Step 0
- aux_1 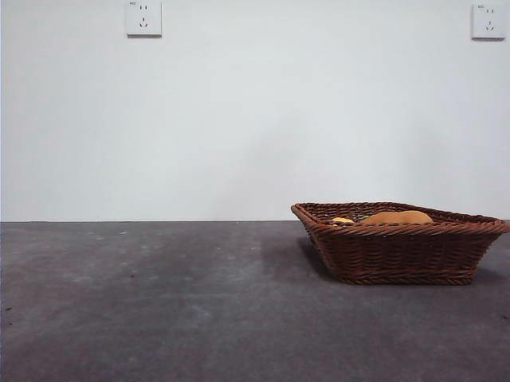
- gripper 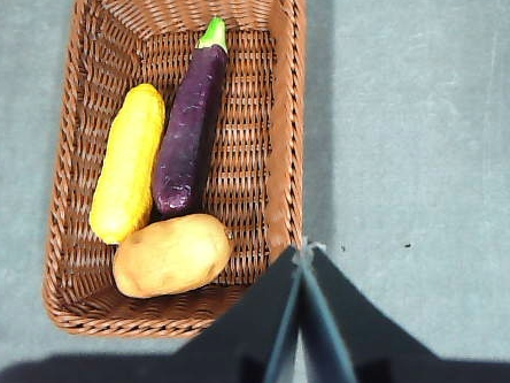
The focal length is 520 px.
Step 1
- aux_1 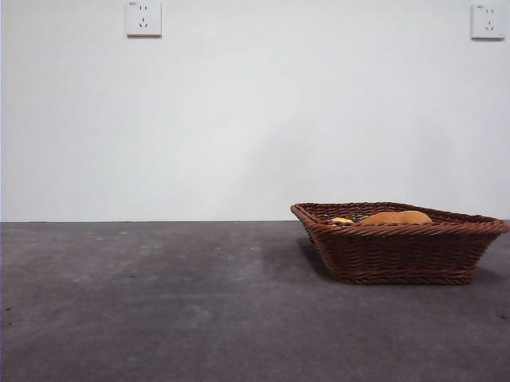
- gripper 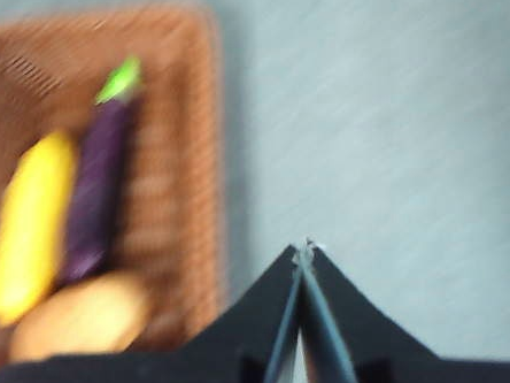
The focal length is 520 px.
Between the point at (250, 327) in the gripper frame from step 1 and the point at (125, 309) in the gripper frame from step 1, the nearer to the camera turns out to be the point at (250, 327) in the gripper frame from step 1.
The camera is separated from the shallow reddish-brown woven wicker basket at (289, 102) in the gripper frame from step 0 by 39.8 centimeters.
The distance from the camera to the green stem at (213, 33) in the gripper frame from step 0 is 43.1 centimeters.
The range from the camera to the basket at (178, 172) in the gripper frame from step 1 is 45.2 centimeters.
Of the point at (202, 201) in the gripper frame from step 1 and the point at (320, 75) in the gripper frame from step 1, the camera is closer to the point at (202, 201) in the gripper frame from step 1.
